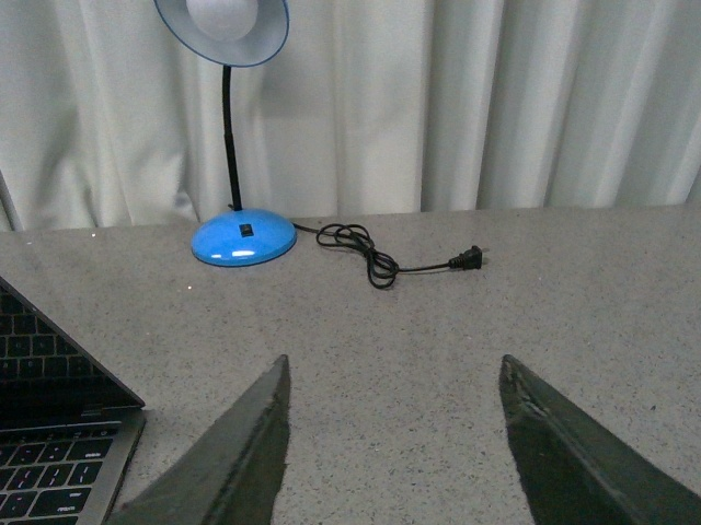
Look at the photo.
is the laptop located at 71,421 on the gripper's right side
No.
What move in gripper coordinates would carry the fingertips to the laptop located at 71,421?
22.3 centimeters to the left, 19.9 centimeters down and 15.1 centimeters forward.
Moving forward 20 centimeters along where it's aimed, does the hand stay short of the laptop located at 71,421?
No.
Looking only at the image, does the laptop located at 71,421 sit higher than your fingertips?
No.
